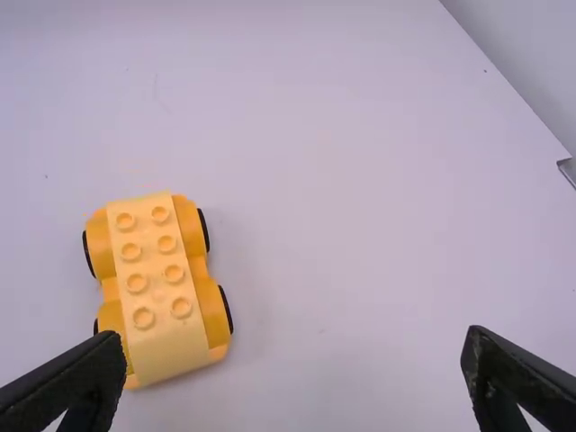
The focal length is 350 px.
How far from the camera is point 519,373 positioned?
71 mm

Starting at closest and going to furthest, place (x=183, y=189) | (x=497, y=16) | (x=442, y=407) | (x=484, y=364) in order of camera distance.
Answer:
1. (x=484, y=364)
2. (x=442, y=407)
3. (x=183, y=189)
4. (x=497, y=16)

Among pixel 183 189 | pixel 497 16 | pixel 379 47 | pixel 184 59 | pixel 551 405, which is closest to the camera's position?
pixel 551 405

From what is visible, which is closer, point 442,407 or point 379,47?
point 442,407

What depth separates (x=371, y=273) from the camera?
22.8 centimetres

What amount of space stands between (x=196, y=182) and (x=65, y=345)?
0.117 metres

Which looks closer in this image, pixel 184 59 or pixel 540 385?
pixel 540 385

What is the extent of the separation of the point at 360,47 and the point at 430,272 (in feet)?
0.773

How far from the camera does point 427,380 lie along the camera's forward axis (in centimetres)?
20.2

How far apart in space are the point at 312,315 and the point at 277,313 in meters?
0.021

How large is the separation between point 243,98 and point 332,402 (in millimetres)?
223

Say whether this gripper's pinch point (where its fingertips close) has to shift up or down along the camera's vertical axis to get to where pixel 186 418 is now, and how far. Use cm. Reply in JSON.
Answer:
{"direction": "down", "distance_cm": 6.1}

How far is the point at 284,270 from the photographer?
217mm

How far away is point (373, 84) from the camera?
1.066 ft

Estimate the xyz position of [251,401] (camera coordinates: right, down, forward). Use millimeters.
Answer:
(-19, 92, 178)

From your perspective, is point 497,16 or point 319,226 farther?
point 497,16

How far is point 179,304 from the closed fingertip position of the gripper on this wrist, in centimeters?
7.8

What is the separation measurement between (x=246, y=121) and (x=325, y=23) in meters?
0.167

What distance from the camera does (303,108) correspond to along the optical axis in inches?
11.39

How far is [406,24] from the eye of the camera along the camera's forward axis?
15.35 inches

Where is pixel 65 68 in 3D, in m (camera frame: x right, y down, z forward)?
(-0.165, -0.111, 0.257)

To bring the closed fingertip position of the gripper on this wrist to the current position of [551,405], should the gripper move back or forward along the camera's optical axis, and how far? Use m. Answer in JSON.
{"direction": "back", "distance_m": 0.032}

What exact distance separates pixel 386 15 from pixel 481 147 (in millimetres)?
190

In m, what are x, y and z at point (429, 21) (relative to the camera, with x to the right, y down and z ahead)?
(0.163, -0.231, 0.405)

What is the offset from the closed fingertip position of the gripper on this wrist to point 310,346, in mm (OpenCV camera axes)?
(12, 36, 103)

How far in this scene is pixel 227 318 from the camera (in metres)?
0.166

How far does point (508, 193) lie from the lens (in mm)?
293
